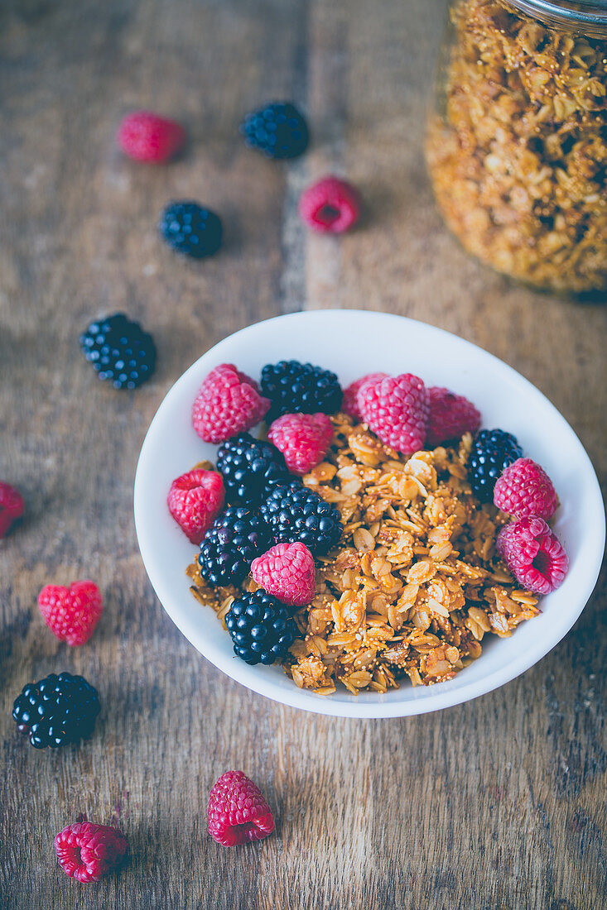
Prompt: What's the as-the-crow-flies distance from the point at (581,246) to the point at (246,68) (cm)? Format: JSON
Response: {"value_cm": 17.1}

Prompt: From where the camera sits, does the white bowl at pixel (354,361) lie nearer than the bowl rim at pixel (309,695)? Format: JSON
Response: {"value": false}

Prompt: please estimate depth for the red raspberry at pixel (227,404)
Measure in cm. Format: JSON
Response: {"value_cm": 31.9}

Prompt: Find the depth of the point at (246,68). Measure in cm. Format: JSON
Response: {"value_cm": 43.7}

Prompt: Find the depth of the blackberry at pixel (56,710). Measure in cm. Format: JSON
Response: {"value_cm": 32.7}

Prompt: the point at (581,246) further from lens than the point at (32,127)
Format: JSON
Response: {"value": false}

Prompt: Based on this photo, what's the distance between the white bowl at pixel (354,361) and the bowl rim at pixel (309,695) (cm)? Format: JSON
Response: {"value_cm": 11.3}

